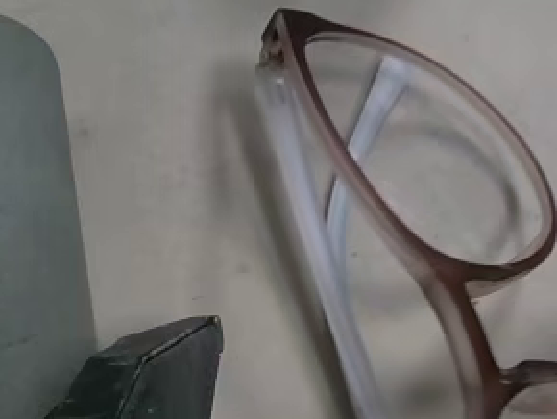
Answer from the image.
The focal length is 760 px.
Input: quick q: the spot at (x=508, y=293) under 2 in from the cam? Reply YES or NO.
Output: NO
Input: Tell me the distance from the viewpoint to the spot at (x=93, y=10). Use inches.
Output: Approx. 6.0 in
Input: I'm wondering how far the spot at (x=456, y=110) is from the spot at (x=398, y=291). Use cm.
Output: Approx. 3.9 cm
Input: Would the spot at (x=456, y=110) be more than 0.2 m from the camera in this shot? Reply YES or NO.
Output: NO
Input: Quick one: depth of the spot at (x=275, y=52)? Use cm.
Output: Approx. 14.1 cm
